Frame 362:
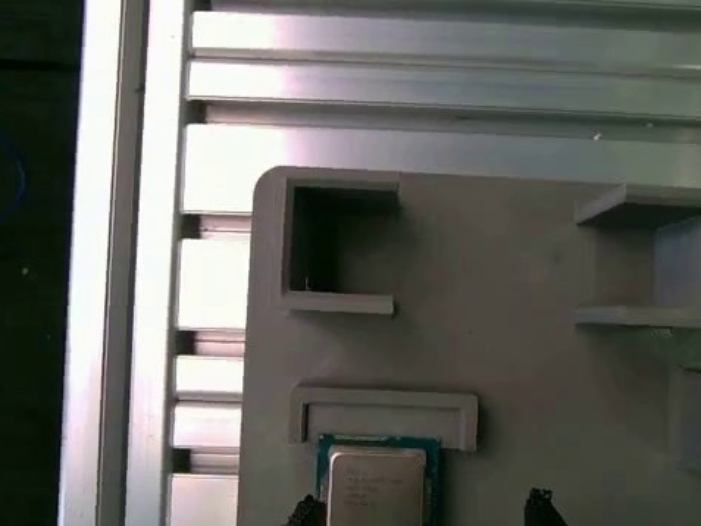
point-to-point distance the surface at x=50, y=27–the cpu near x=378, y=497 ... 122.7 cm.
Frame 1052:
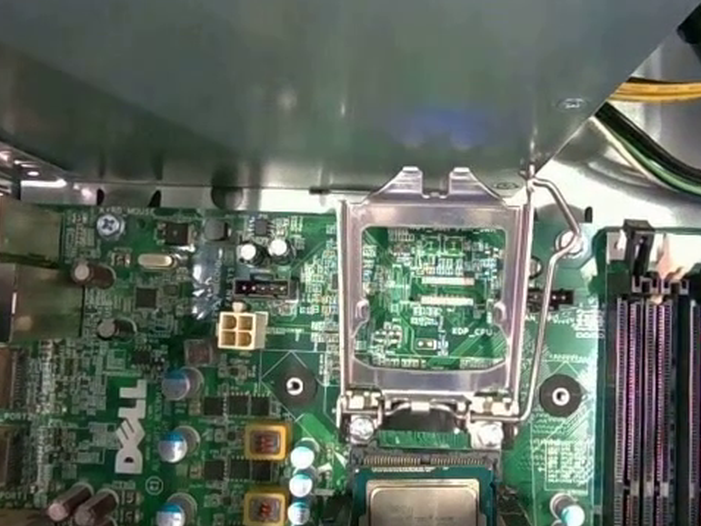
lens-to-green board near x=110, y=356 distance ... 17.1 cm.
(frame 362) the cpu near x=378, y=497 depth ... 17.2 cm.
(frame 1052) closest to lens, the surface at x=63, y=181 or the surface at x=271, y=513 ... The surface at x=271, y=513.
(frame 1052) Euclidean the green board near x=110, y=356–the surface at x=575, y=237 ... 13.4 cm.
